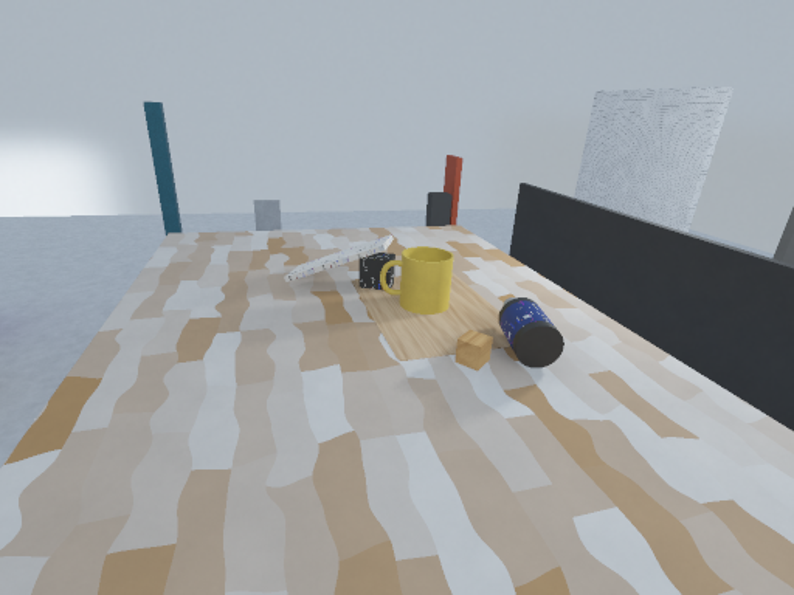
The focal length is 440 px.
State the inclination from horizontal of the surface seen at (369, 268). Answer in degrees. 90
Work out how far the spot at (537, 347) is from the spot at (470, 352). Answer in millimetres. 91
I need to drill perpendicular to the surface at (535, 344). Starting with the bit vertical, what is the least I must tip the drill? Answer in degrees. 90
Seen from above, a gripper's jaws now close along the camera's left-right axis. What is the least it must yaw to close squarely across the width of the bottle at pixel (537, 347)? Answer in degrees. 3
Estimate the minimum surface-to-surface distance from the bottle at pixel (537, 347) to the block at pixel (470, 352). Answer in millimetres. 27
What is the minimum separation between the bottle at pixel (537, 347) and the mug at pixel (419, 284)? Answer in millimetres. 96
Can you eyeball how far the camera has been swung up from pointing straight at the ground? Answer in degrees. 67
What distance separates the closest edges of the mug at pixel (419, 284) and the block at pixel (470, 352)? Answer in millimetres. 129
